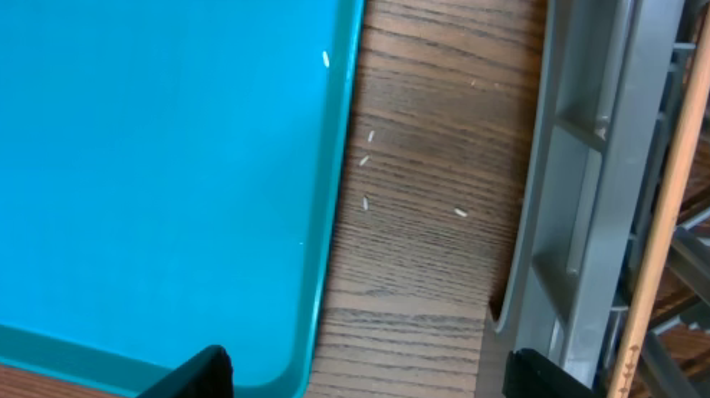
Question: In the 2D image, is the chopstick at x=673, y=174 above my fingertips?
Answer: Yes.

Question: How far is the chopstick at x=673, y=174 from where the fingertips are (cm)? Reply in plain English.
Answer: Approximately 8.3 cm.

